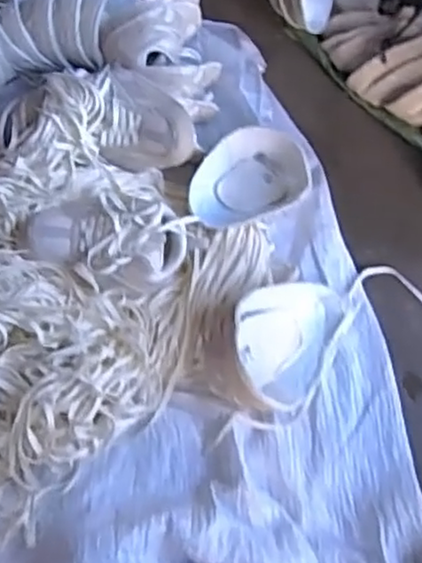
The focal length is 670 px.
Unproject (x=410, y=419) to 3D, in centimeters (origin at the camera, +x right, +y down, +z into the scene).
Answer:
(26.4, 17.6, 99.3)

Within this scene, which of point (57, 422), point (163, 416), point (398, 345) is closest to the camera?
point (57, 422)

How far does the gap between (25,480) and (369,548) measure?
0.416 metres

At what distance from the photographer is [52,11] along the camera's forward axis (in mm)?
1037

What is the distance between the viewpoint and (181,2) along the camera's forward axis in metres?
1.053

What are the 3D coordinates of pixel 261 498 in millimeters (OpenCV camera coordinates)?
(57, 256, 901)

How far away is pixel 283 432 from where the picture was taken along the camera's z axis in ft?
3.109

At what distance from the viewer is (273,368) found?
956 mm

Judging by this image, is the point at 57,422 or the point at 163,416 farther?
the point at 163,416

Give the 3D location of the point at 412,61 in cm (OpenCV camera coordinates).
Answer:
(34.0, -37.1, 112.5)

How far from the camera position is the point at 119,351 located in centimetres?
89.9

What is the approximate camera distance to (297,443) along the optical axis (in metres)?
0.948

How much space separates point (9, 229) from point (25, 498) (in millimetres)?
340

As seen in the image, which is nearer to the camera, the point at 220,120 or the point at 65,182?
the point at 65,182

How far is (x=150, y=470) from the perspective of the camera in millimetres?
906

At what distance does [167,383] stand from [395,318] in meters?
0.360

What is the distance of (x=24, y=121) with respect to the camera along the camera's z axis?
3.126ft

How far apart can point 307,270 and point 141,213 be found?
28.5cm

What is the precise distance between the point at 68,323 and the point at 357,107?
2.243 feet

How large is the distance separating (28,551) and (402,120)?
0.868m

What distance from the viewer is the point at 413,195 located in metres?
1.150

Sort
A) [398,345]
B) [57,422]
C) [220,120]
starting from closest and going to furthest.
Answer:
[57,422]
[398,345]
[220,120]

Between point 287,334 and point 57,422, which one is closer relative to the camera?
point 57,422
